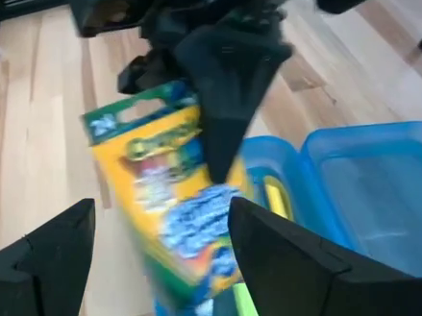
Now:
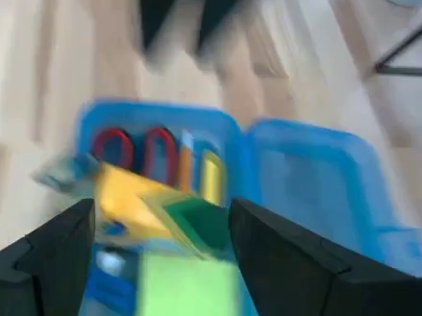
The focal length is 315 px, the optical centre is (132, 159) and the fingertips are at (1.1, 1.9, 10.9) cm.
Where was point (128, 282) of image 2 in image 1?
out of view
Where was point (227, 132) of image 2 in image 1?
[283, 154]
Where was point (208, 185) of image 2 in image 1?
[274, 207]
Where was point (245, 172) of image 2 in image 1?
[312, 187]
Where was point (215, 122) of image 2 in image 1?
[269, 148]
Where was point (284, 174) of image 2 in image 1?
[354, 178]
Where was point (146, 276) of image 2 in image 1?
[243, 312]
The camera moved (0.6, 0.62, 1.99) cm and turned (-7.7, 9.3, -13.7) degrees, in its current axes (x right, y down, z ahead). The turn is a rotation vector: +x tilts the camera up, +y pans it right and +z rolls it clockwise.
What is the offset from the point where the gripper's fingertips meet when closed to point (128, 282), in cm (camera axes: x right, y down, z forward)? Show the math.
Same point in image 1: out of view, so can't triangulate
Estimated depth: about 23.2 cm
Right of the camera = (x - centre x) * depth / focal length = (128 - 132) * 23.2 / 315 = -0.3 cm
Down from the camera = (y - centre y) * depth / focal length = (282 - 159) * 23.2 / 315 = 9.1 cm
From the fingertips = (right, down, depth) - fingertips = (-0.3, 9.1, 23.2) - (1.1, 1.9, 10.9) = (-1.4, 7.2, 12.3) cm
Would closing now pinch that exact spot? no
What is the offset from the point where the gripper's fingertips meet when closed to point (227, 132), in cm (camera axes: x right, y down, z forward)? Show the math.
Same point in image 1: (283, 154)
Lens distortion: small
Without the rotation = (283, 154) rotated by (7.7, -9.3, 13.7) degrees = (227, 141)
Parallax in y = 141 - 132 = 9 px, too small to triangulate
Estimated depth: about 29.0 cm
Right of the camera = (x - centre x) * depth / focal length = (227 - 132) * 29.0 / 315 = 8.7 cm
Down from the camera = (y - centre y) * depth / focal length = (132 - 159) * 29.0 / 315 = -2.5 cm
From the fingertips = (right, down, depth) - fingertips = (8.7, -2.5, 29.0) - (1.1, 1.9, 10.9) = (7.6, -4.4, 18.1) cm
Would closing now pinch that exact spot? no
